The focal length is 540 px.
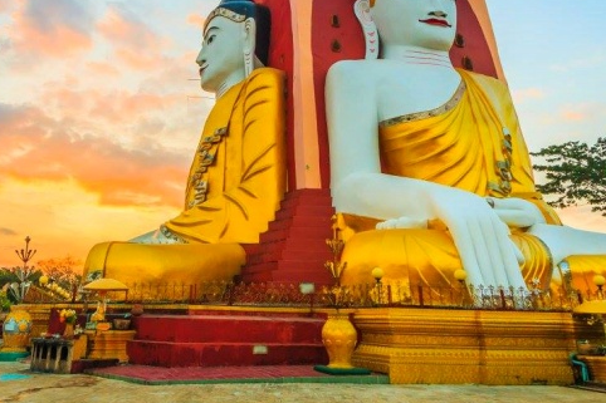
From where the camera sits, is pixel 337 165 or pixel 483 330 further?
pixel 337 165

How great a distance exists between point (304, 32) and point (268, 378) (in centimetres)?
838

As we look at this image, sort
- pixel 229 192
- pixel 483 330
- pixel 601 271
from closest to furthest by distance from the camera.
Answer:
pixel 483 330 < pixel 601 271 < pixel 229 192

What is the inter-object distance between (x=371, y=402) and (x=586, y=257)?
6078 mm

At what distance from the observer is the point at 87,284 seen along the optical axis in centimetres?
878

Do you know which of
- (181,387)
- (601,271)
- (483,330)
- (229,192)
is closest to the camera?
(181,387)

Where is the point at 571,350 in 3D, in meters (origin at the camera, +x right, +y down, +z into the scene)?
(3.48, 1.92, 8.00)

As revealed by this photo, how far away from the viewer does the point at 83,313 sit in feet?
28.8

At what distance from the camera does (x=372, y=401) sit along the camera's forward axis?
5.66 meters

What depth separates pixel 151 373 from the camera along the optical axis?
6958mm

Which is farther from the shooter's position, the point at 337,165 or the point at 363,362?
the point at 337,165

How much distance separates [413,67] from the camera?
37.8ft

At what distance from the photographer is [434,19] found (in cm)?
1184

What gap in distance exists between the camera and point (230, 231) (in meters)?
11.3

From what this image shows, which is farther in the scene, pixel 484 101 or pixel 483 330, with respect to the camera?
pixel 484 101

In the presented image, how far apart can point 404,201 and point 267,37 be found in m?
6.80

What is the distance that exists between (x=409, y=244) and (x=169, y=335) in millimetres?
3775

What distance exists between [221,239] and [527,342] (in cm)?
589

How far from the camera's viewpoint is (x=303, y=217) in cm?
1058

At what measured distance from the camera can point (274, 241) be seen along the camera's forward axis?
10.7 m

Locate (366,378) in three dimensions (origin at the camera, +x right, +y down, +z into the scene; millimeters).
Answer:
(719, 2114, 7019)

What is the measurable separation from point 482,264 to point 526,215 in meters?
2.42

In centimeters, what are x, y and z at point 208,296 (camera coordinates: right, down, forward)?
(-164, 159, 923)
